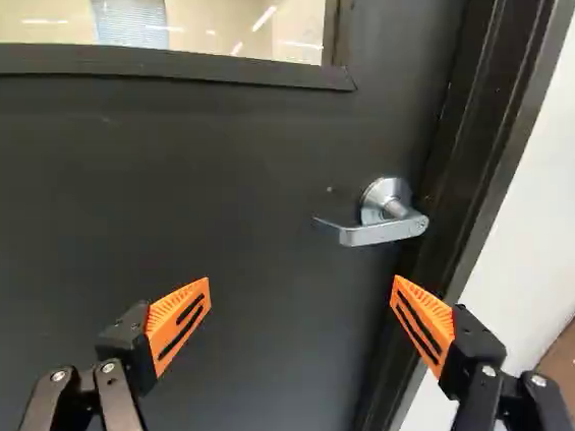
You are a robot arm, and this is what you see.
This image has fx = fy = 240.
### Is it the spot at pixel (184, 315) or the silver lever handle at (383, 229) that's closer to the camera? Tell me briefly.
The spot at pixel (184, 315), by the look of it.

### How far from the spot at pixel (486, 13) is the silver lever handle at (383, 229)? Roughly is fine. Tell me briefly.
Best guess: 0.26 m.

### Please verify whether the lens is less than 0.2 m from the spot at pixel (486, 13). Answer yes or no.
No.

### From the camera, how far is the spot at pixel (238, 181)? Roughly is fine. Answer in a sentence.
Its depth is about 0.28 m.

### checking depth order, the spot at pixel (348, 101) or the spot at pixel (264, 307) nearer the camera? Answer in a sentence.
I'd say the spot at pixel (348, 101).

